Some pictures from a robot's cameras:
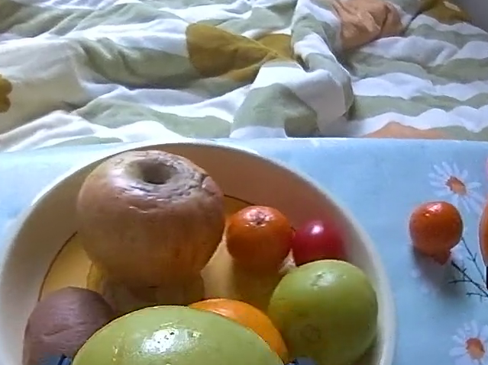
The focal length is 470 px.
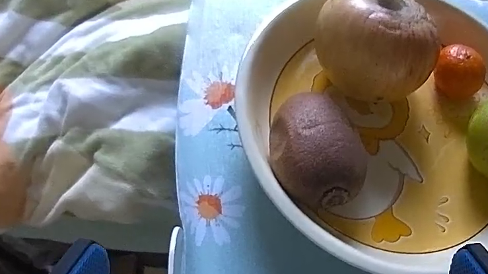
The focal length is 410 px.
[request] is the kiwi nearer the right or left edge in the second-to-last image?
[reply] left
